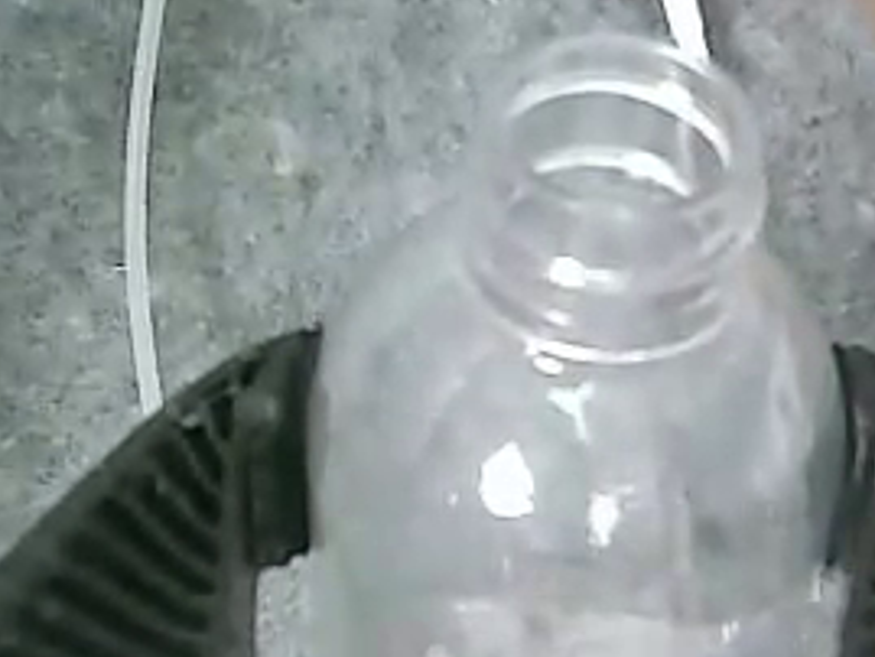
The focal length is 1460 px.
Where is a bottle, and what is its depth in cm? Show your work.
Location: (580, 421)
Endpoints: (313, 486), (837, 486)
Size in pixels = 837 − 313 = 524 px
True size ≈ 4.4 cm
Distance from the camera = focal length × true size ÷ size in pixels = 1460 × 4.4 ÷ 524 = 12.3 cm
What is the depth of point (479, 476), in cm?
11.9
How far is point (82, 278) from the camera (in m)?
0.233
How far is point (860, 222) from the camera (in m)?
0.244
